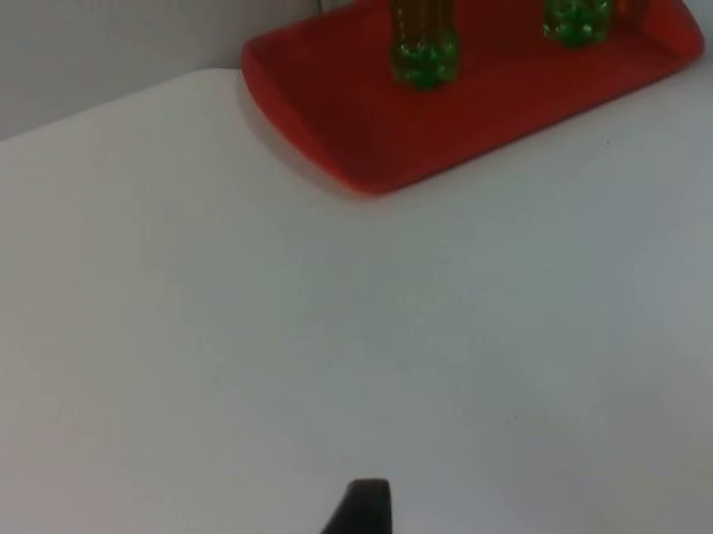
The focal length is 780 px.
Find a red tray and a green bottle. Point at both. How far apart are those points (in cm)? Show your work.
Red tray: pixel (317, 75), depth ≈ 71.2 cm
Green bottle: pixel (574, 22), depth ≈ 69.4 cm
Difference across the image ≈ 23.3 cm
Depth difference = 71.2 - 69.4 = 1.8 cm
Total distance = √(difference across the image² + depth difference²) = √(23.3² + 1.8²) = 23.4 cm
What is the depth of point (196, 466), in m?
0.462
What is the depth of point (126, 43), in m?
0.683
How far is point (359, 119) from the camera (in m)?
0.665
